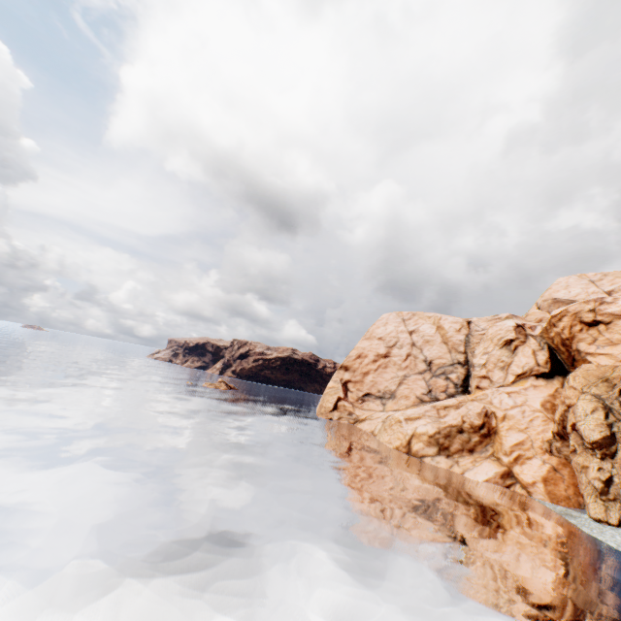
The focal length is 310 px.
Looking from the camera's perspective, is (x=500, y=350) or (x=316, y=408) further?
(x=316, y=408)

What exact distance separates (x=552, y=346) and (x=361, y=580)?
48.2m

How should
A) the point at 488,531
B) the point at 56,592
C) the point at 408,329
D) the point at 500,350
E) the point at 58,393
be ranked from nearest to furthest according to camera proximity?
the point at 56,592, the point at 488,531, the point at 58,393, the point at 500,350, the point at 408,329

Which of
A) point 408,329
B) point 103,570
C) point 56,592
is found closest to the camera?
point 56,592

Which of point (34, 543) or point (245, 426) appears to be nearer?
point (34, 543)

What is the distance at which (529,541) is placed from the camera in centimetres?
2067

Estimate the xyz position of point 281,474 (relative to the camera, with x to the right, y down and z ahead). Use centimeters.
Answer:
(-226, 1297, 2448)

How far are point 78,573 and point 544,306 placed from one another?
259 ft

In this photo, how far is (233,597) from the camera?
439 inches

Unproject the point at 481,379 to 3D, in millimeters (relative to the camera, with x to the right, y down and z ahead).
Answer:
(27785, 11256, 50375)

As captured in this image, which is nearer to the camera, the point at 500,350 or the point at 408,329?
the point at 500,350

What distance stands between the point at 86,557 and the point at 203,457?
13.7 metres

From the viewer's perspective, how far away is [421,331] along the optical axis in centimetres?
7356

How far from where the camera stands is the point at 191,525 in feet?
49.7

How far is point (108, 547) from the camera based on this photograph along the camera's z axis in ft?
40.8

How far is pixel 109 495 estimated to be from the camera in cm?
1650

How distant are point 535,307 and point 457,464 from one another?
4722 centimetres

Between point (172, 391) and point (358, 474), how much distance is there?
4140 centimetres

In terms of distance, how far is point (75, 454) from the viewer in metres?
20.8

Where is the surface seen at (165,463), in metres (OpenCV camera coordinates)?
(-10.42, 10.97, 22.30)

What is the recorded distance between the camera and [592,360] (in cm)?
4019

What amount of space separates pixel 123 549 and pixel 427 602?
494 inches

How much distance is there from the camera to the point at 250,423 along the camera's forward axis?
41781mm
